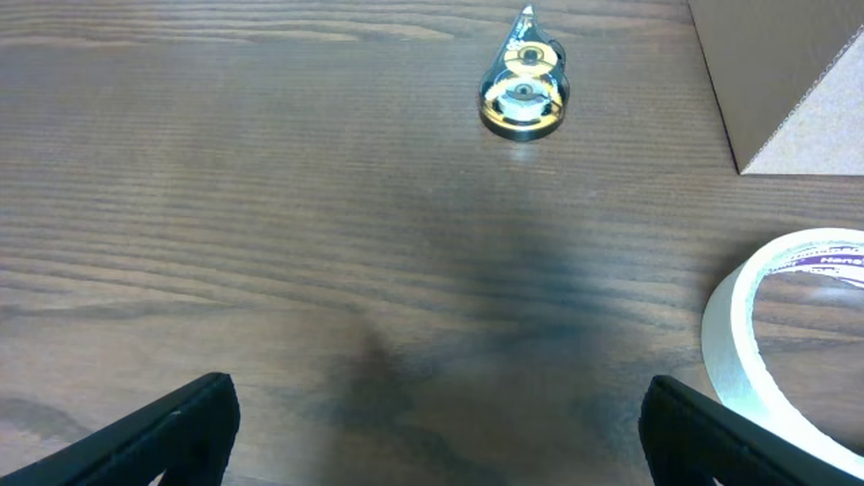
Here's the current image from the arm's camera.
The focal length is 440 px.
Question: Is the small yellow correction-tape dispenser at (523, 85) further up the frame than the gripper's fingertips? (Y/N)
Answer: Y.

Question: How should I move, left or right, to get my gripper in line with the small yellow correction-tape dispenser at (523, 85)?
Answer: Easy: right.

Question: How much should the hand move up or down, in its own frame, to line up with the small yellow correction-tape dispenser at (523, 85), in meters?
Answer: It's 0.046 m up.

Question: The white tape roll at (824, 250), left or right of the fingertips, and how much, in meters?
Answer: Close to 0.150 m right.

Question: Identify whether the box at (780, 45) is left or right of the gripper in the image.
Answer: I'm going with right.

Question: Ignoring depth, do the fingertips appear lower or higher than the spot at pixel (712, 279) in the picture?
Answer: The fingertips are lower in the picture.

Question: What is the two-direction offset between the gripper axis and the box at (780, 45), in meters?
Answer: Go 0.137 m right and 0.067 m up.

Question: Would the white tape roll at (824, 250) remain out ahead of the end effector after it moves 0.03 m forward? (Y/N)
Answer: Y

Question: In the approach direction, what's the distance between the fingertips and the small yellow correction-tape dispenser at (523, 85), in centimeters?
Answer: 16.9 cm ahead.

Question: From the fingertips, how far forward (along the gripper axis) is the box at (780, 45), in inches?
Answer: Around 4.7 in to go.

